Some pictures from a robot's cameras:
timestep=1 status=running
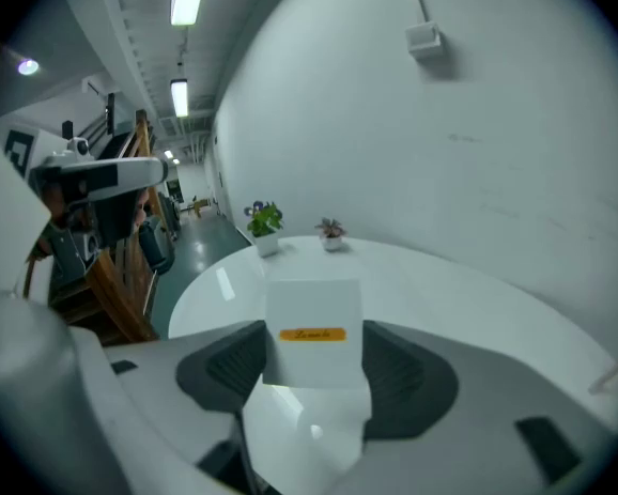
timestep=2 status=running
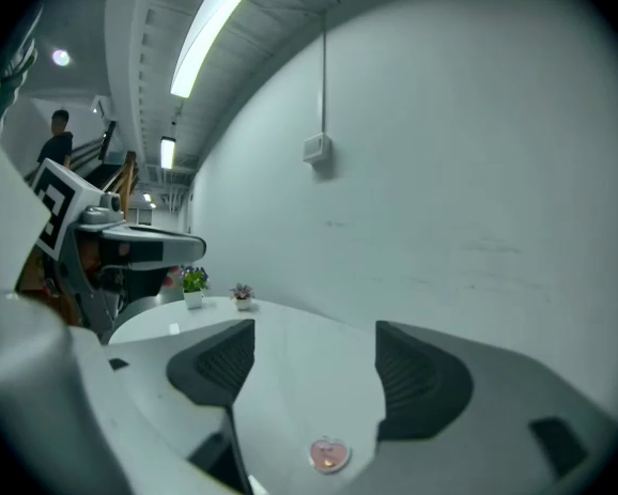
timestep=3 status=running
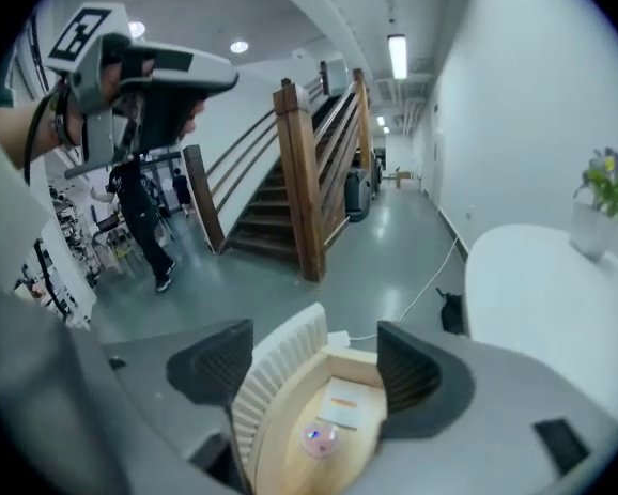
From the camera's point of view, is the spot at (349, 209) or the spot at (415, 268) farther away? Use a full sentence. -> Of the spot at (415, 268) and the spot at (349, 209), the more remote from the camera is the spot at (349, 209).
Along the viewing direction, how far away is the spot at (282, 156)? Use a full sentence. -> The distance from the camera to the spot at (282, 156) is 0.869 m.
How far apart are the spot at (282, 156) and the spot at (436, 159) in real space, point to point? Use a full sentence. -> Taking depth into account, the spot at (282, 156) and the spot at (436, 159) are 3.031 m apart.
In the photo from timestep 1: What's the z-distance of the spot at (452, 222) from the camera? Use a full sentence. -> The spot at (452, 222) appears at a camera distance of 0.330 m.
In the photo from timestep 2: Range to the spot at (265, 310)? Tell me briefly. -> The depth at the spot at (265, 310) is 0.567 m.
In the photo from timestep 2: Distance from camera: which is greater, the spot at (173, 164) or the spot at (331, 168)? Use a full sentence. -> As for the spot at (173, 164) and the spot at (331, 168), the farther away is the spot at (173, 164).
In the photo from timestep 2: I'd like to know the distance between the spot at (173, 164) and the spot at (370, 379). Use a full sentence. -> Taking depth into account, the spot at (173, 164) and the spot at (370, 379) are 4.275 m apart.
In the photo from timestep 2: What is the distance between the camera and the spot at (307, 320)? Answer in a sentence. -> The distance from the camera to the spot at (307, 320) comes out to 0.510 m.
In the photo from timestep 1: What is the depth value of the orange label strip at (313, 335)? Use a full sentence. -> Measured from the camera, the orange label strip at (313, 335) is 0.094 m away.
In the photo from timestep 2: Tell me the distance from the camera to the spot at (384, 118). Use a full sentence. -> The estimated depth of the spot at (384, 118) from the camera is 0.352 m.
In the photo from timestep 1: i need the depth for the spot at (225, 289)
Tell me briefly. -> The depth at the spot at (225, 289) is 0.355 m.
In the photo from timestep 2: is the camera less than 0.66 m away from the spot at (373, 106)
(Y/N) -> Y
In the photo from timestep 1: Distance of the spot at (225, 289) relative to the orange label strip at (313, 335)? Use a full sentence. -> Taking depth into account, the orange label strip at (313, 335) and the spot at (225, 289) are 0.333 m apart.
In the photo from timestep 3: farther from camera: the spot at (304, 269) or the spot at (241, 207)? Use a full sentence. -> Out of the spot at (304, 269) and the spot at (241, 207), the one further from the camera is the spot at (241, 207).
